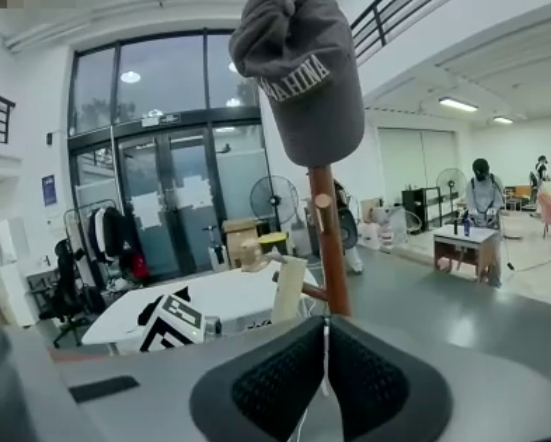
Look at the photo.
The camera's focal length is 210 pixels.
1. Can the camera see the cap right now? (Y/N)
Y
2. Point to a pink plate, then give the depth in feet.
I don't see the pink plate anywhere in the frame.
